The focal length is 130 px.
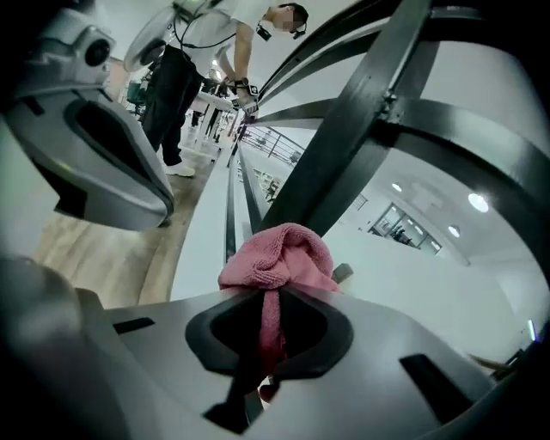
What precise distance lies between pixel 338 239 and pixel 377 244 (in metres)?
0.55

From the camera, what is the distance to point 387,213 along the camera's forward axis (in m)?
6.15

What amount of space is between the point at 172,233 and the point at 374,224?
8.88 m

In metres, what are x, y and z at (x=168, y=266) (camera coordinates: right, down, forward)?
(-0.417, 0.203, 0.426)

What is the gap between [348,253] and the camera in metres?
1.52

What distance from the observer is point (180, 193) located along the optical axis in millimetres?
819

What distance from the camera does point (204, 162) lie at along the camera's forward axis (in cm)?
147.4

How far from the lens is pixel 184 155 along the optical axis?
1.42 metres

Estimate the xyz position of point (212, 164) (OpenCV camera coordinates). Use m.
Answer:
(-0.766, -0.669, 1.532)

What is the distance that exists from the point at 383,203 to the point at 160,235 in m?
9.01

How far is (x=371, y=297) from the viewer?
108.5cm

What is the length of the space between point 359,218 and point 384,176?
2876mm

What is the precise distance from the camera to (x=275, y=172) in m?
4.53

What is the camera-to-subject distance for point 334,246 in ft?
5.69

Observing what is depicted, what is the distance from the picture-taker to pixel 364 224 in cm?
691.4

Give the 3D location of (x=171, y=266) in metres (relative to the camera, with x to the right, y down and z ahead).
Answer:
(-0.408, 0.204, 0.433)

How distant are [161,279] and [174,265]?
0.08 m
